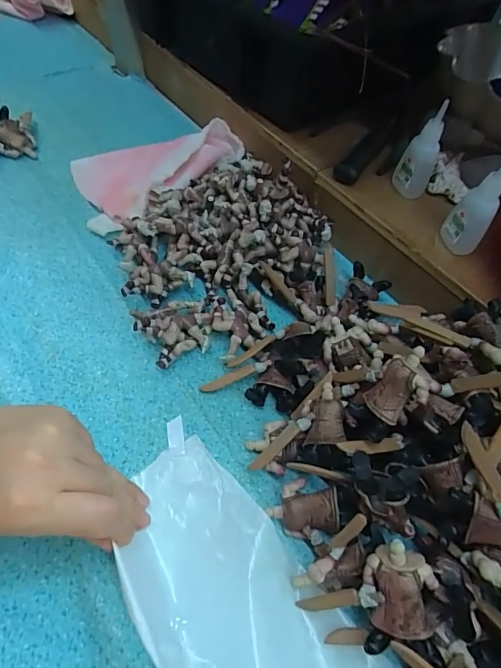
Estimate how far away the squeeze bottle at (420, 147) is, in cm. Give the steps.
Opposite edges: (447, 99), (405, 198)
Actual size ≈ 9.3 cm
Size in pixels = √((447 - 405)² + (198 - 99)²) = 108 px
Focal length ≈ 420 px
Depth = focal length × actual size / size in pixels = 420 × 9.3 / 108 = 36.2 cm
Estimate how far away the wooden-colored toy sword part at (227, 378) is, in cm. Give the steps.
Opposite edges: (200, 392), (254, 365)
Actual size ≈ 4.7 cm
Size in pixels = √((254 - 200)² + (392 - 365)²) = 60 px
Depth = focal length × actual size / size in pixels = 420 × 4.7 / 60 = 32.9 cm
